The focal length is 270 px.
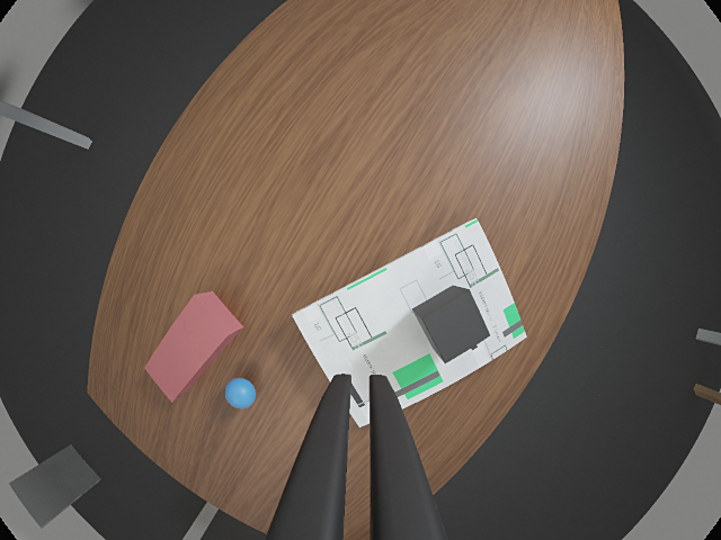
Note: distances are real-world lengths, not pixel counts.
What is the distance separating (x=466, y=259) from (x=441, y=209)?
2.16 inches

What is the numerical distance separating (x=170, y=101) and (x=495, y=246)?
1375mm

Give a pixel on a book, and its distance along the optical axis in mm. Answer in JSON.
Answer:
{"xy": [391, 329], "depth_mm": 228}

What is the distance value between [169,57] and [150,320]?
148.9cm

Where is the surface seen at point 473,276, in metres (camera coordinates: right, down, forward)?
(0.100, 0.005, 0.225)

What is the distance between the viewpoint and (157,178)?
0.251 m

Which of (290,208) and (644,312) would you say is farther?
(644,312)

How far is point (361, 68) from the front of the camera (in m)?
0.244

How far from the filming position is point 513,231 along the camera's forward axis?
0.805 feet

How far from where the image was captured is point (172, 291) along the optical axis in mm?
254

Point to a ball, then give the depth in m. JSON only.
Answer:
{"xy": [240, 393], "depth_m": 0.225}

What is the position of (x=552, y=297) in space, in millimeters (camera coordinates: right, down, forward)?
(211, 30, 246)

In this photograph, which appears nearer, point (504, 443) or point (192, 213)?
point (192, 213)

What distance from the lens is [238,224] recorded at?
0.821 feet

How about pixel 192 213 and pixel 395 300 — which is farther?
pixel 192 213

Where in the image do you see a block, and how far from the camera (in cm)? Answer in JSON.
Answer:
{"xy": [452, 322], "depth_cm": 18.5}

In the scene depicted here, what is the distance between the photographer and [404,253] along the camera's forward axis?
0.814ft

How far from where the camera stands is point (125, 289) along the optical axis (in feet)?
0.837

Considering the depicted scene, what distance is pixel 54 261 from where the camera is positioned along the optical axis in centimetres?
88.5

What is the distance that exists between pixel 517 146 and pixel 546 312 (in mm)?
184
